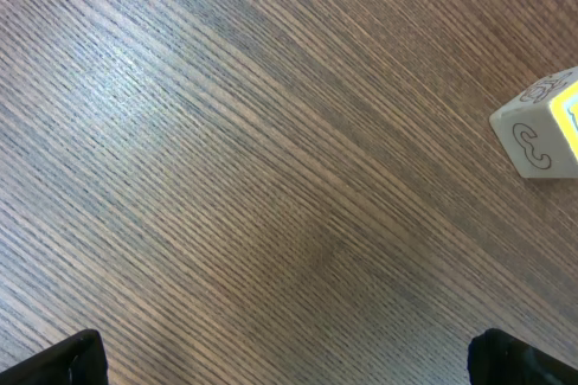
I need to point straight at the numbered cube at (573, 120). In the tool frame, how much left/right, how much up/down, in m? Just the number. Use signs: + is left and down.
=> -0.093, -0.044
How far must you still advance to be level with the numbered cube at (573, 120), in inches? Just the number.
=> 2.3
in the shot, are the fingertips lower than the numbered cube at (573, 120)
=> yes
